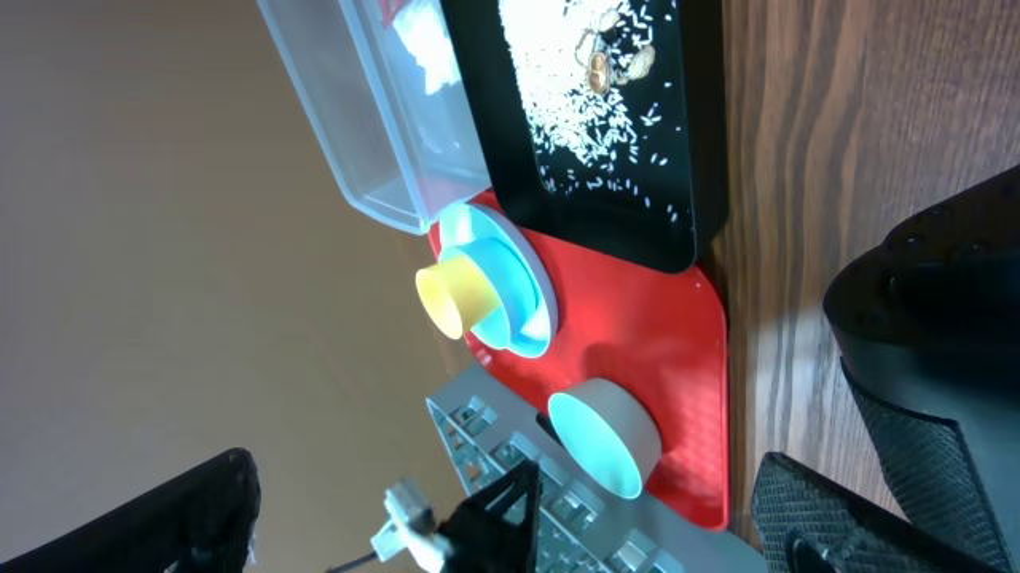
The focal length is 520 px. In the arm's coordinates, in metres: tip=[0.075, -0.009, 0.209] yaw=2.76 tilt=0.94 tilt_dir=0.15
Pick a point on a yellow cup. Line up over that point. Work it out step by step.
Yellow cup: pixel (458, 295)
Where the gripper would land: (972, 87)
Gap right in the image ≈ -0.238 m
Gap up in the image ≈ -0.273 m
Image right, in the arm's axes = (cos(yaw), sin(yaw)) = (cos(2.76), sin(2.76)) = (-0.928, 0.372)
Image up, in the arm's axes = (-sin(yaw), cos(yaw)) = (-0.372, -0.928)
Move = gap right × image right + gap up × image up = -0.238 × (-0.928, 0.372) + (-0.273) × (-0.372, -0.928) = (0.322, 0.165) m
Goal = tip + move = (0.075, -0.009) + (0.322, 0.165) = (0.397, 0.156) m
Distance to move = √(0.322² + 0.165²) = 0.362 m
Lined up before moving (within 0.02 m)? 0.362 ≥ 0.02, so no
